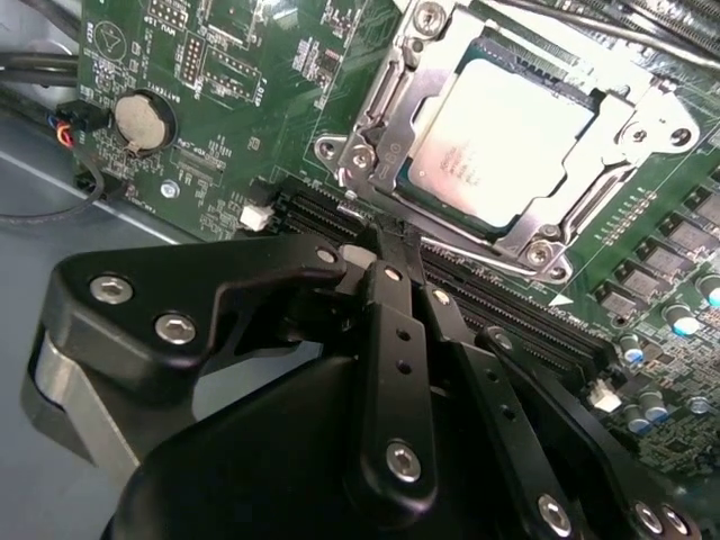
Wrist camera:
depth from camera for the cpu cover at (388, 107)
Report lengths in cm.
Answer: 13.9 centimeters.
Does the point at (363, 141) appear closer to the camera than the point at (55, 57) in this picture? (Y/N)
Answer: Y.
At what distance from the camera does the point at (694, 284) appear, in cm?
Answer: 15.3 centimeters.
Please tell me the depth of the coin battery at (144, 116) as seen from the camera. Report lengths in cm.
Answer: 15.9 centimeters.
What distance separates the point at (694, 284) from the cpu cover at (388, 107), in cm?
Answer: 12.2 centimeters.
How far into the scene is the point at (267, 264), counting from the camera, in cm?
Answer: 9.5 centimeters.
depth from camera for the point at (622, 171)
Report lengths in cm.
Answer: 13.5 centimeters.
